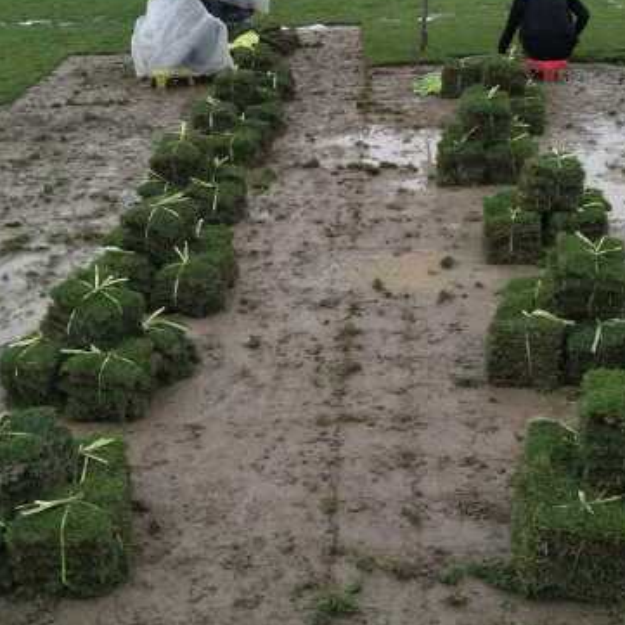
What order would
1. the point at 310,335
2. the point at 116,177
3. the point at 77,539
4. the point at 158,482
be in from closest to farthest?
the point at 77,539, the point at 158,482, the point at 310,335, the point at 116,177

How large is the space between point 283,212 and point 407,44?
638 centimetres

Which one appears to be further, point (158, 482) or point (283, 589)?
point (158, 482)

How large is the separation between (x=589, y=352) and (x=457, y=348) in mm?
924

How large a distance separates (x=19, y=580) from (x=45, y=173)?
607 cm

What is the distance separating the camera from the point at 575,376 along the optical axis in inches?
221

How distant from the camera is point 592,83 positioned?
12.0m

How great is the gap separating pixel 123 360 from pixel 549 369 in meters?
2.34

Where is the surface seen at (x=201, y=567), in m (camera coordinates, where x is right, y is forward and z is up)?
(-0.48, 4.47, -1.10)

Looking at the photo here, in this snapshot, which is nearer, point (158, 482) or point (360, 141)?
point (158, 482)

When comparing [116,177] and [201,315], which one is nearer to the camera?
[201,315]

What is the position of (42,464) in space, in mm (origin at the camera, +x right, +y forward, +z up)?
(-1145, 4410, -647)

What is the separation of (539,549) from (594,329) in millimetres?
1838

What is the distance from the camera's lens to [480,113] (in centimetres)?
884

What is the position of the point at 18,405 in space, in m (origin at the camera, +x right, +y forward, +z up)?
(-1.63, 5.78, -0.52)

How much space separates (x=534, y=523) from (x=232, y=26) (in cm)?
1179

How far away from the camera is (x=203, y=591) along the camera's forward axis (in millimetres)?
4322

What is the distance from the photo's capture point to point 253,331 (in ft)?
21.5

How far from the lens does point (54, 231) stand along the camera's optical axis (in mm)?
8354

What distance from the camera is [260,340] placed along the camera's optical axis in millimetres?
6399

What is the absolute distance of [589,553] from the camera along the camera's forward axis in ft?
13.1

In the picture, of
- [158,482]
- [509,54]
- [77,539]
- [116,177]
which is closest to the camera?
[77,539]

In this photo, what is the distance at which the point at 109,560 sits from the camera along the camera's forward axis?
170 inches
